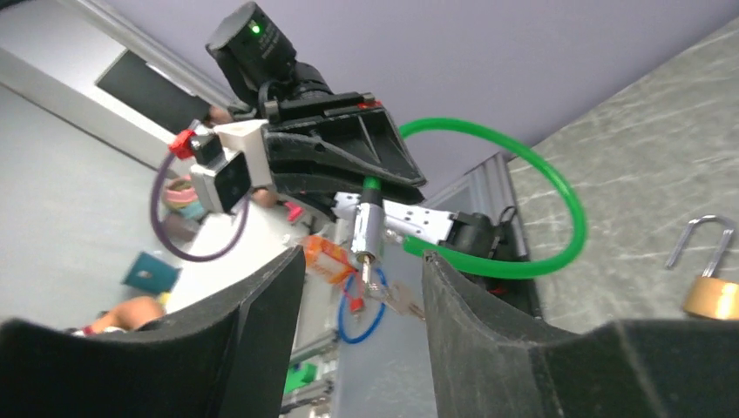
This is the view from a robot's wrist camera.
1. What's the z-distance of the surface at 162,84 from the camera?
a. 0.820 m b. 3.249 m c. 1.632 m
a
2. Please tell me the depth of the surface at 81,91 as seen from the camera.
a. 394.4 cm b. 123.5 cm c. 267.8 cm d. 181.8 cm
c
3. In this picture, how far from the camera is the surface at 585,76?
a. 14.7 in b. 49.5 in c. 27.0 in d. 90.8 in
c
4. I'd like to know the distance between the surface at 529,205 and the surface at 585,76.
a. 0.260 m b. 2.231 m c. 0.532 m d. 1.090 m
a
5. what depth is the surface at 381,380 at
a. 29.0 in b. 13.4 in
a
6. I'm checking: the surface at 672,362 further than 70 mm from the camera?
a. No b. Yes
a
